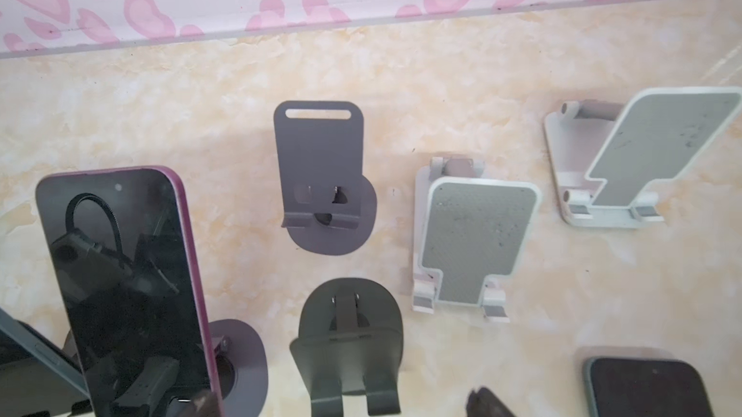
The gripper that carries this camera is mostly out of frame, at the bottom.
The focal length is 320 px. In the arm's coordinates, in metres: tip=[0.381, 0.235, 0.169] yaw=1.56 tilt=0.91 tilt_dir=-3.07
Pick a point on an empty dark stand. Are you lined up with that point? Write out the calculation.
Empty dark stand: pixel (350, 348)
Where the gripper would land, going straight down: (363, 395)
Offset right in the image ≈ -0.002 m
Offset up in the image ≈ 0.022 m
Image right, in the arm's axes = (cos(yaw), sin(yaw)) = (cos(1.56), sin(1.56)) = (0.011, 1.000)
Image up, in the arm's axes = (-sin(yaw), cos(yaw)) = (-1.000, 0.011)
Move = offset right × image right + offset up × image up = -0.002 × (0.011, 1.000) + 0.022 × (-1.000, 0.011) = (-0.022, -0.002) m
Target = tip + move = (0.381, 0.235) + (-0.022, -0.002) = (0.359, 0.233) m
Length of the move = √((-0.022)² + (-0.002)²) = 0.022 m
Lined up (within 0.02 m)? 0.022 ≥ 0.02, so no
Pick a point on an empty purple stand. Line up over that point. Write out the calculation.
Empty purple stand: pixel (321, 173)
Where the gripper would land, going straight down: (363, 395)
Offset right in the image ≈ -0.020 m
Offset up in the image ≈ 0.132 m
Image right, in the arm's axes = (cos(yaw), sin(yaw)) = (cos(1.56), sin(1.56)) = (0.011, 1.000)
Image up, in the arm's axes = (-sin(yaw), cos(yaw)) = (-1.000, 0.011)
Move = offset right × image right + offset up × image up = -0.020 × (0.011, 1.000) + 0.132 × (-1.000, 0.011) = (-0.132, -0.019) m
Target = tip + move = (0.381, 0.235) + (-0.132, -0.019) = (0.249, 0.216) m
Length of the move = √((-0.132)² + (-0.019)²) = 0.133 m
Lined up already (within 0.02 m)? 0.133 ≥ 0.02, so no
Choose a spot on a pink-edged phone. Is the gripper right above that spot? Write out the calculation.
Pink-edged phone: pixel (126, 293)
Where the gripper would land, going straight down: (363, 395)
Offset right in the image ≈ -0.112 m
Offset up in the image ≈ 0.046 m
Image right, in the arm's axes = (cos(yaw), sin(yaw)) = (cos(1.56), sin(1.56)) = (0.011, 1.000)
Image up, in the arm's axes = (-sin(yaw), cos(yaw)) = (-1.000, 0.011)
Move = offset right × image right + offset up × image up = -0.112 × (0.011, 1.000) + 0.046 × (-1.000, 0.011) = (-0.047, -0.111) m
Target = tip + move = (0.381, 0.235) + (-0.047, -0.111) = (0.334, 0.124) m
Length of the move = √((-0.047)² + (-0.111)²) = 0.121 m
Lined up (within 0.02 m)? 0.121 ≥ 0.02, so no
